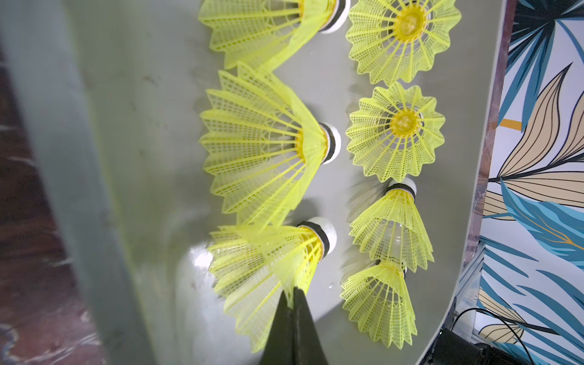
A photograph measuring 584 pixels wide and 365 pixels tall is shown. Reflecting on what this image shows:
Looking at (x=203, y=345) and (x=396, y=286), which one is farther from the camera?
(x=396, y=286)

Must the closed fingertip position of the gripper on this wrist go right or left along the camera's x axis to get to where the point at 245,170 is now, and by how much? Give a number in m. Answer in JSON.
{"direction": "left", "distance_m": 0.027}

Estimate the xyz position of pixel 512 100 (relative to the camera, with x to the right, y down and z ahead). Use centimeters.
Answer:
(47.8, -16.5, 44.2)

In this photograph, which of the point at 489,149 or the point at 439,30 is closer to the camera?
the point at 439,30

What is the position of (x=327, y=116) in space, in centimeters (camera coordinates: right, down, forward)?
(2.6, -4.5, 14.8)

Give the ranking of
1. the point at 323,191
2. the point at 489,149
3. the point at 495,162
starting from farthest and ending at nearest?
the point at 495,162 → the point at 489,149 → the point at 323,191

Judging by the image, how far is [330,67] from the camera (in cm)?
14.2

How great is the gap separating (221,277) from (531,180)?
2.149 ft

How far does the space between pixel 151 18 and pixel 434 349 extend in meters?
0.522

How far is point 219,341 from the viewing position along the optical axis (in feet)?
0.417

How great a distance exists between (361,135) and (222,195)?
0.122 meters

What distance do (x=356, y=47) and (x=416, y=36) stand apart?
0.174ft

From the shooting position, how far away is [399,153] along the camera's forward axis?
0.170 m

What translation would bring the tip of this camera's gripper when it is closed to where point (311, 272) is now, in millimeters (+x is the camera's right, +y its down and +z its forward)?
(11, -3, 18)

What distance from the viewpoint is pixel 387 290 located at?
20.5 centimetres

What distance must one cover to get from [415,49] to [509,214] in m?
0.572

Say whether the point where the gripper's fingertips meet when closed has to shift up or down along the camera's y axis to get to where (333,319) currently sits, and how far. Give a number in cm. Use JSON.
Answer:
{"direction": "down", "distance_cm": 7.0}

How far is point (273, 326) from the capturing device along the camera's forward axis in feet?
0.232

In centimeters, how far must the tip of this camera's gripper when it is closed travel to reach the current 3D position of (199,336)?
6.7

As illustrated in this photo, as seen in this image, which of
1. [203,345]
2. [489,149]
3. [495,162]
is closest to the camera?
[203,345]

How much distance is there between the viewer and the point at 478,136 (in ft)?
0.592

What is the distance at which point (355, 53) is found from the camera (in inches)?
5.96

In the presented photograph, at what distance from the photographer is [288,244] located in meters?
0.106

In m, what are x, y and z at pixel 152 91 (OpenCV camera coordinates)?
(-0.060, -0.037, 0.088)

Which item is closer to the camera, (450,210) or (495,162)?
(450,210)

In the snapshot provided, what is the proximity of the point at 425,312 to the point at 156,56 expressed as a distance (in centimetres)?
28.2

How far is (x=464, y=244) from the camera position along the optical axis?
0.200m
